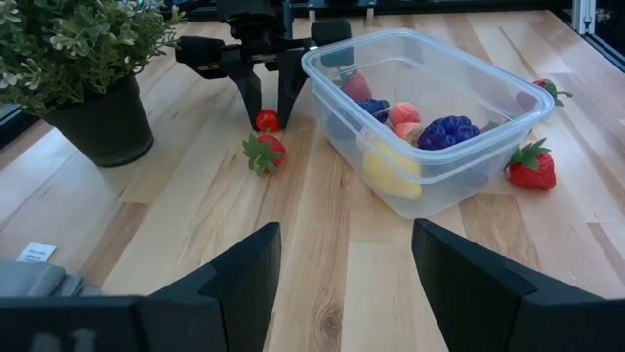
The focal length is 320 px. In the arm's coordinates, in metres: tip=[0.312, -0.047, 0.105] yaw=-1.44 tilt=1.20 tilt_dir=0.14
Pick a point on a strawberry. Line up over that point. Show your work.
Strawberry: pixel (266, 151)
Going straight down, the gripper lands: below the picture
Gap right in the picture ≈ -0.058 m
Gap up in the picture ≈ 0.160 m
Picture right, in the arm's axes = (cos(yaw), sin(yaw)) = (cos(-1.44), sin(-1.44)) = (0.130, -0.991)
Picture up, in the arm's axes = (-sin(yaw), cos(yaw)) = (0.991, 0.130)
Move = gap right × picture right + gap up × picture up = -0.058 × (0.130, -0.991) + 0.160 × (0.991, 0.130) = (0.151, 0.078) m
Target = tip + move = (0.312, -0.047) + (0.151, 0.078) = (0.463, 0.031) m
Length of the move = √(0.151² + 0.078²) = 0.170 m
Lined up before the move (within 0.02 m)? 0.170 ≥ 0.02, so no
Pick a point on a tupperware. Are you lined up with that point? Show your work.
Tupperware: pixel (417, 71)
Going straight down, the gripper lands: below the picture
Gap right in the picture ≈ 0.087 m
Gap up in the picture ≈ 0.232 m
Picture right, in the arm's axes = (cos(yaw), sin(yaw)) = (cos(-1.44), sin(-1.44)) = (0.130, -0.991)
Picture up, in the arm's axes = (-sin(yaw), cos(yaw)) = (0.991, 0.130)
Move = gap right × picture right + gap up × picture up = 0.087 × (0.130, -0.991) + 0.232 × (0.991, 0.130) = (0.241, -0.056) m
Target = tip + move = (0.312, -0.047) + (0.241, -0.056) = (0.553, -0.103) m
Length of the move = √(0.241² + (-0.056)²) = 0.247 m
Lined up (within 0.02 m)? 0.247 ≥ 0.02, so no
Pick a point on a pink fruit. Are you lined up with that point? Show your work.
Pink fruit: pixel (404, 113)
Going straight down, the gripper lands: below the picture
Gap right in the picture ≈ 0.073 m
Gap up in the picture ≈ 0.203 m
Picture right, in the arm's axes = (cos(yaw), sin(yaw)) = (cos(-1.44), sin(-1.44)) = (0.130, -0.991)
Picture up, in the arm's axes = (-sin(yaw), cos(yaw)) = (0.991, 0.130)
Move = gap right × picture right + gap up × picture up = 0.073 × (0.130, -0.991) + 0.203 × (0.991, 0.130) = (0.211, -0.046) m
Target = tip + move = (0.312, -0.047) + (0.211, -0.046) = (0.523, -0.093) m
Length of the move = √(0.211² + (-0.046)²) = 0.216 m
Lined up (within 0.02 m)? 0.216 ≥ 0.02, so no
